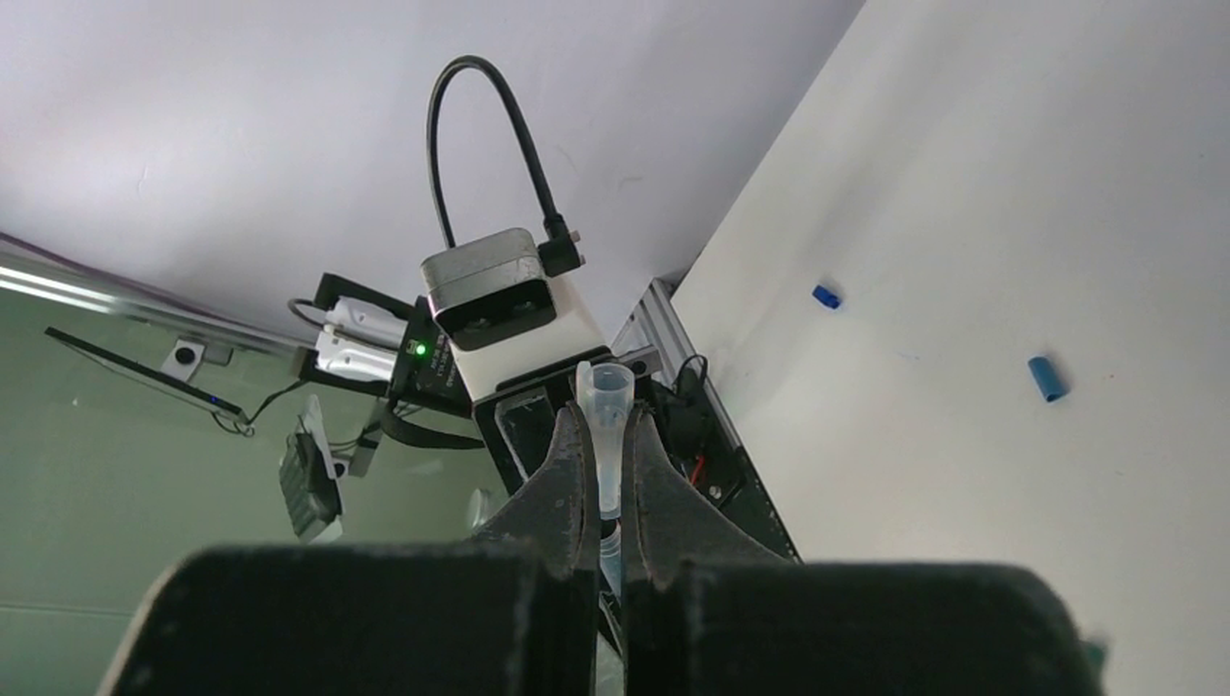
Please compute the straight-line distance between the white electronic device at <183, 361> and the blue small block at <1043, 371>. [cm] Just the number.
97.6
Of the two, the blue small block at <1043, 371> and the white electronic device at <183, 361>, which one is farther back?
white electronic device
